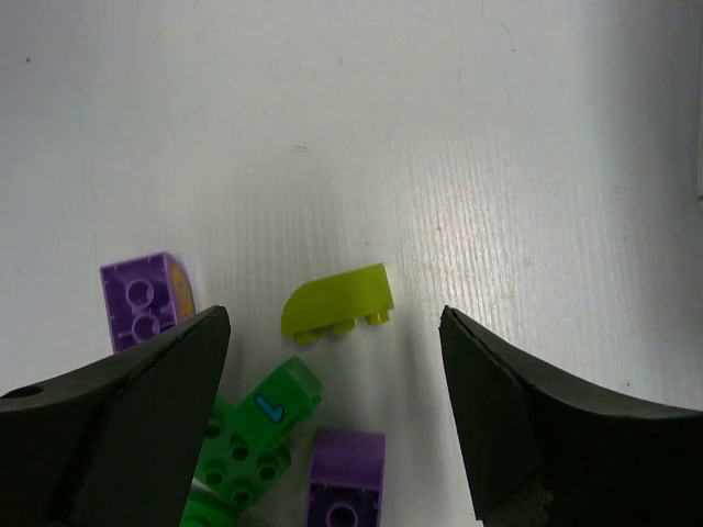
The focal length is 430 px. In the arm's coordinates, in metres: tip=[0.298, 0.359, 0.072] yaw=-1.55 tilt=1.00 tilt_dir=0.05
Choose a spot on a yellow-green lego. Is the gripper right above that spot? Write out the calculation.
Yellow-green lego: at (327, 302)
Going straight down, the gripper lands at: (339, 318)
Offset right in the image ≈ -0.005 m
Offset up in the image ≈ 0.006 m
Image right, in the arm's axes = (cos(yaw), sin(yaw)) = (cos(-1.55), sin(-1.55)) = (0.021, -1.000)
Image up, in the arm's axes = (-sin(yaw), cos(yaw)) = (1.000, 0.021)
Move = offset right * image right + offset up * image up = -0.005 * (0.021, -1.000) + 0.006 * (1.000, 0.021) = (0.006, 0.005) m
New position = tip + move = (0.298, 0.359) + (0.006, 0.005) = (0.304, 0.364) m
Distance to move = sqrt(0.006^2 + 0.005^2) = 0.008 m
Lined up (within 0.02 m)? 0.008 < 0.02, so yes
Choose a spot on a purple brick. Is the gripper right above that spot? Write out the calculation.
Purple brick: at (347, 461)
Going straight down, the gripper lands at: (339, 318)
Offset right in the image ≈ 0.003 m
Offset up in the image ≈ -0.060 m
Image right, in the arm's axes = (cos(yaw), sin(yaw)) = (cos(-1.55), sin(-1.55)) = (0.021, -1.000)
Image up, in the arm's axes = (-sin(yaw), cos(yaw)) = (1.000, 0.021)
Move = offset right * image right + offset up * image up = 0.003 * (0.021, -1.000) + (-0.060) * (1.000, 0.021) = (-0.060, -0.004) m
New position = tip + move = (0.298, 0.359) + (-0.060, -0.004) = (0.238, 0.355) m
Distance to move = sqrt((-0.060)^2 + (-0.004)^2) = 0.060 m
Lined up (within 0.02 m)? 0.060 >= 0.02, so no
